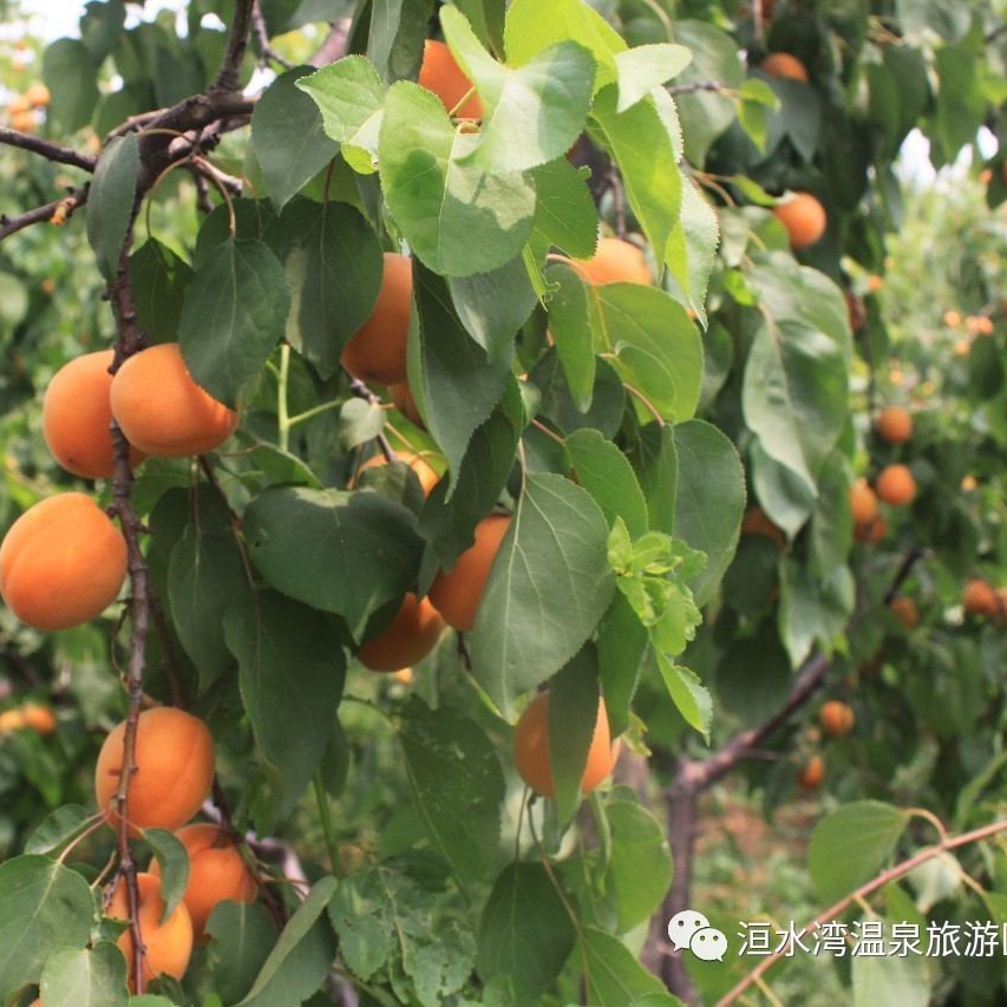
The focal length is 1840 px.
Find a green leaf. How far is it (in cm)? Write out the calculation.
Location: (541, 588)
Edge pixels: (502, 712), (577, 485)
Apparent size = √((577 - 502)² + (712 - 485)²) = 239 px
True size ≈ 8.2 cm
Distance = focal length · true size / apparent size = 1840 · 8.2 / 239 = 63.1 cm
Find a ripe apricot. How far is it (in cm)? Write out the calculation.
Location: (61, 563)
Edge pixels: (23, 620), (99, 508)
Apparent size = √((99 - 23)² + (620 - 508)²) = 135 px
True size ≈ 5.3 cm
Distance = focal length · true size / apparent size = 1840 · 5.3 / 135 = 72.2 cm
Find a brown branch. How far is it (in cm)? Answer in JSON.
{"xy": [13, 141], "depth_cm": 71.0}
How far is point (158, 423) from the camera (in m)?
0.674
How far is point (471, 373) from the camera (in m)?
0.628
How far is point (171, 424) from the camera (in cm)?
67.4
